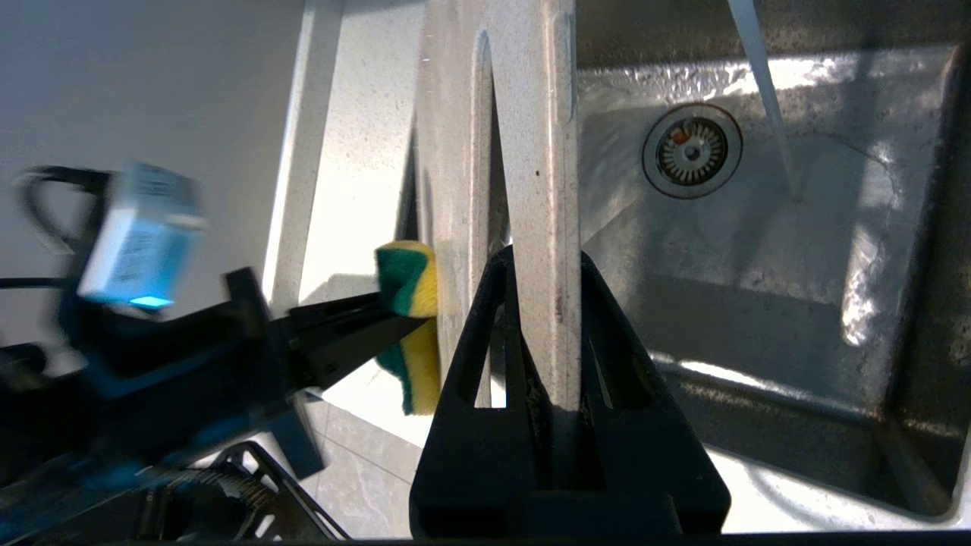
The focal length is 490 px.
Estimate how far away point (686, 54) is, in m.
0.581
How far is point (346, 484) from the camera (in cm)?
176.5
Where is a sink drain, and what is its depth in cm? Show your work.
Location: (692, 145)
Opposite edges: (660, 119), (724, 183)
Apparent span = √((724 - 660)² + (183 - 119)²) = 91 px
Real span ≈ 11.3 cm
Depth = focal length × real span / apparent span = 490 × 11.3 / 91 = 60.8 cm
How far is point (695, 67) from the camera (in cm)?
59.0
